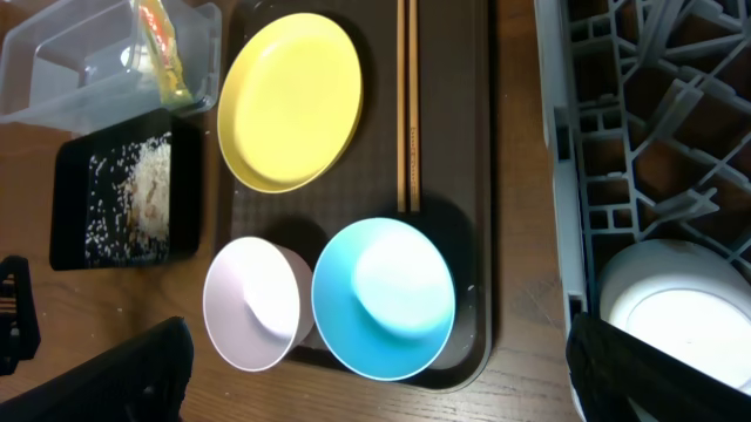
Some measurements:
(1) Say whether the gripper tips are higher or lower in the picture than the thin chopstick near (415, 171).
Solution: Lower.
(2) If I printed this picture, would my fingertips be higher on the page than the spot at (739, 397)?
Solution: Yes.
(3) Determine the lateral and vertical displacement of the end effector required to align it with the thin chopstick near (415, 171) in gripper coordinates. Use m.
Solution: 0.036 m right, then 0.035 m down.
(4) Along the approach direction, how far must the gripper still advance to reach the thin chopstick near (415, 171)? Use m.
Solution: 0.238 m.
